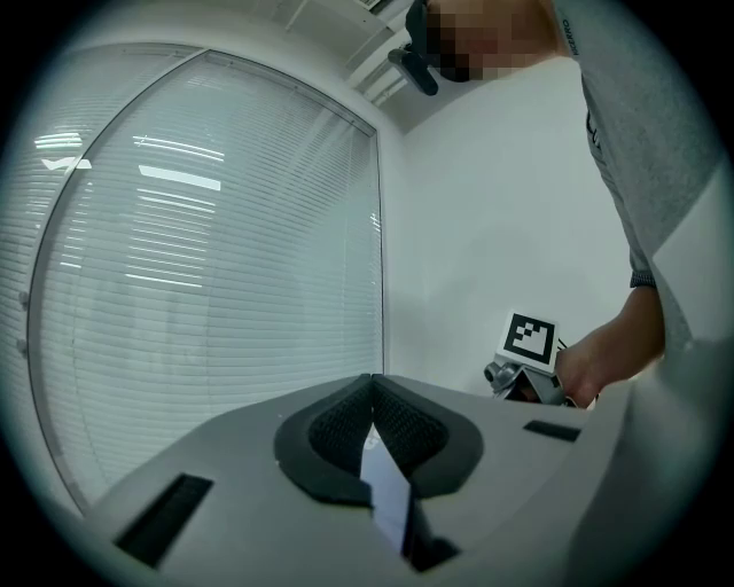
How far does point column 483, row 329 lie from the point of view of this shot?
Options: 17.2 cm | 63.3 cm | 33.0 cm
63.3 cm

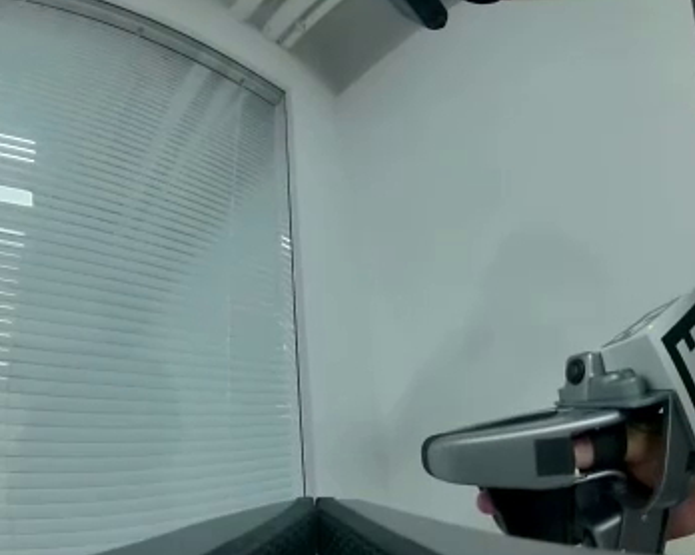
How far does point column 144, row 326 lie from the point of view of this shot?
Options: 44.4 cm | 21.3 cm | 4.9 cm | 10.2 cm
44.4 cm

